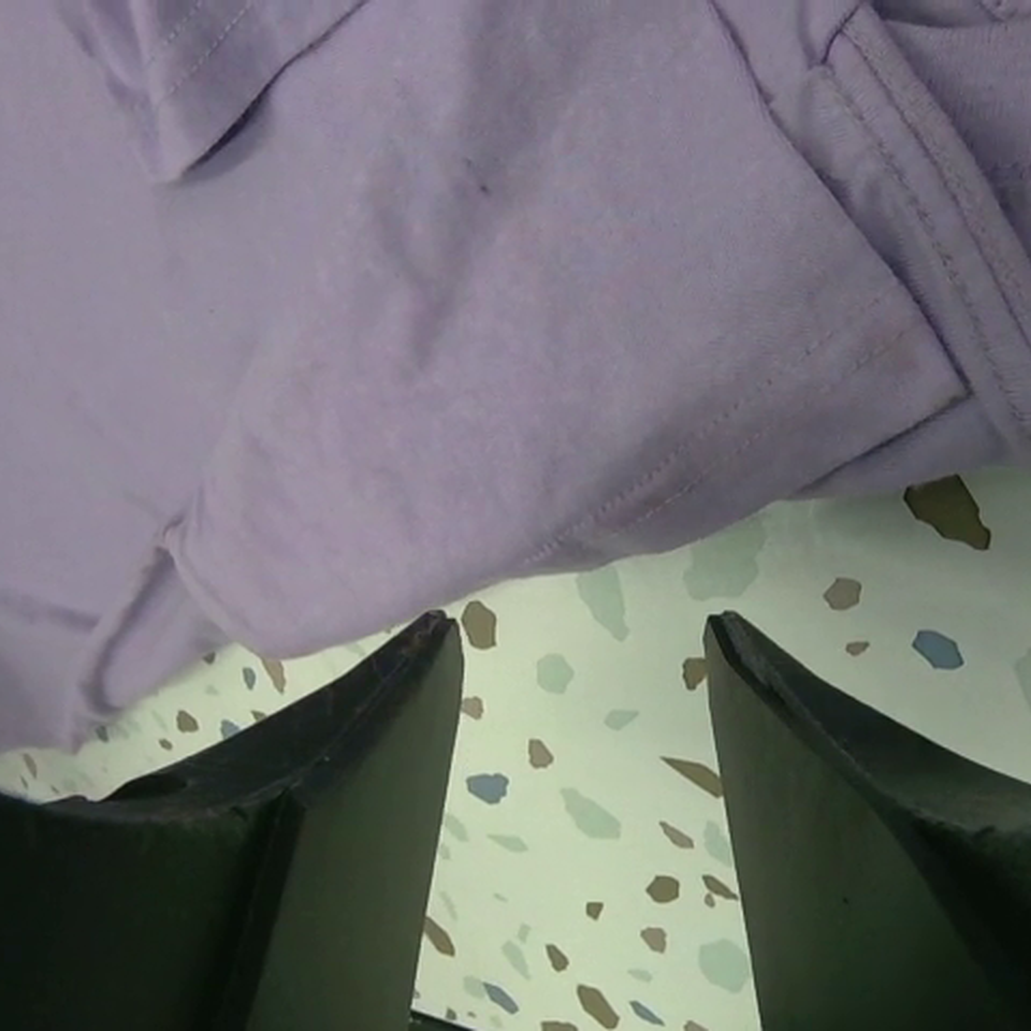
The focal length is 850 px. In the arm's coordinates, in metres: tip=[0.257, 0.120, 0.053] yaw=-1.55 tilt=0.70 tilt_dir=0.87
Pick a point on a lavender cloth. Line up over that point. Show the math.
Lavender cloth: at (531, 288)
Going straight down, the gripper lands at: (665, 559)
Gap right in the picture ≈ -0.029 m
Gap up in the picture ≈ 0.053 m
Picture right, in the arm's axes = (cos(yaw), sin(yaw)) = (cos(-1.55), sin(-1.55)) = (0.021, -1.000)
Picture up, in the arm's axes = (-sin(yaw), cos(yaw)) = (1.000, 0.021)
Move = gap right × picture right + gap up × picture up = -0.029 × (0.021, -1.000) + 0.053 × (1.000, 0.021) = (0.052, 0.030) m
Goal = tip + move = (0.257, 0.120) + (0.052, 0.030) = (0.309, 0.150) m
Distance to move = √(0.052² + 0.030²) = 0.060 m
Lined up already (within 0.02 m)? 0.060 ≥ 0.02, so no
